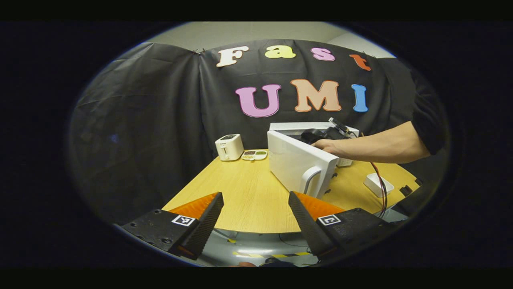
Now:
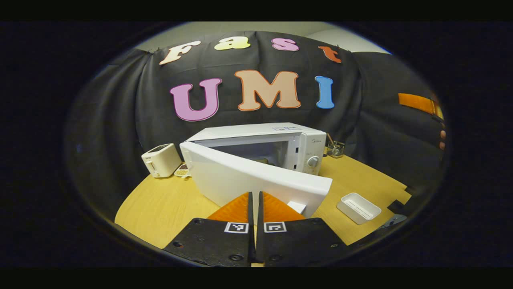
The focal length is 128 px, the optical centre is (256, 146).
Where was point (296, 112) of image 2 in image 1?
[338, 114]
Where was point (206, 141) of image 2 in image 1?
[284, 132]
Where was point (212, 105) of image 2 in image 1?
[274, 105]
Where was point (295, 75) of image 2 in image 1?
[336, 84]
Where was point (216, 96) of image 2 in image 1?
[277, 98]
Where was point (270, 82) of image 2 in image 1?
[317, 90]
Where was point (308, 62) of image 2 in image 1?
[344, 71]
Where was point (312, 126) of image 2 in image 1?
[351, 126]
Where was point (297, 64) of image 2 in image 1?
[336, 74]
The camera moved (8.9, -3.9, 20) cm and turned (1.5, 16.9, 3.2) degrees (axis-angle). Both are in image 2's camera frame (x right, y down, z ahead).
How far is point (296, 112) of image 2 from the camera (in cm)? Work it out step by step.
In image 1: (338, 114)
Lens distortion: too large to triangulate
Estimated depth ≈ 69.7 cm
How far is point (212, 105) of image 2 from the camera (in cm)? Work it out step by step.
In image 1: (274, 105)
Lens distortion: too large to triangulate
Estimated depth ≈ 60.6 cm
